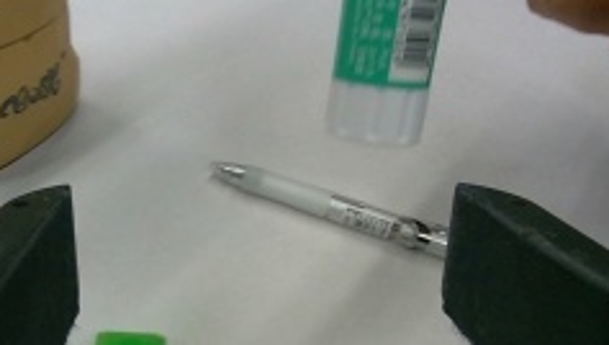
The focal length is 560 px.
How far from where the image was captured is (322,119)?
0.291 meters

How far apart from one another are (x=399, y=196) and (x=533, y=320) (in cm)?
18.1

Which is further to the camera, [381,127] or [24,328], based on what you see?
[381,127]

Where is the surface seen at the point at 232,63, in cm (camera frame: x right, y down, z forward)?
(-4.0, -6.0, 30.8)

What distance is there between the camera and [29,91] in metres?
0.211

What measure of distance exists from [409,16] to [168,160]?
0.147 meters

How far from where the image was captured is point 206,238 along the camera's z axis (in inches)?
8.90

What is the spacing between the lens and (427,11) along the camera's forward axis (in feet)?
0.444

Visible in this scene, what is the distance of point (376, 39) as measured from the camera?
0.138 meters

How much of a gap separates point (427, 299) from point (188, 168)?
115 mm

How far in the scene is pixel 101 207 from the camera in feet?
0.737

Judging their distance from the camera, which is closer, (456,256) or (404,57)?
(456,256)

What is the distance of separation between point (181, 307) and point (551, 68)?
0.277 metres

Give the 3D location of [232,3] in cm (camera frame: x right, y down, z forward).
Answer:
(-4.6, -10.6, 34.9)

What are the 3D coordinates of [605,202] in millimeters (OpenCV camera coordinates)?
(142, 14, 292)

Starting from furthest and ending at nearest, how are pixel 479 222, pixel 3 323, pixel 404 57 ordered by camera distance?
pixel 404 57 → pixel 479 222 → pixel 3 323

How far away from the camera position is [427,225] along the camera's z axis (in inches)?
9.63

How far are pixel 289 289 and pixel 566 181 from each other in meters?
0.160

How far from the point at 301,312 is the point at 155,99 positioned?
0.436 feet

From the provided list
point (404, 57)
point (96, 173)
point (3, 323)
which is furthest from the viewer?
point (96, 173)

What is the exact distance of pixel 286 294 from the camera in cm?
21.6

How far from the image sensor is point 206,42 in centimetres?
31.7

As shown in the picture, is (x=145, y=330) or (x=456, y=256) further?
(x=145, y=330)
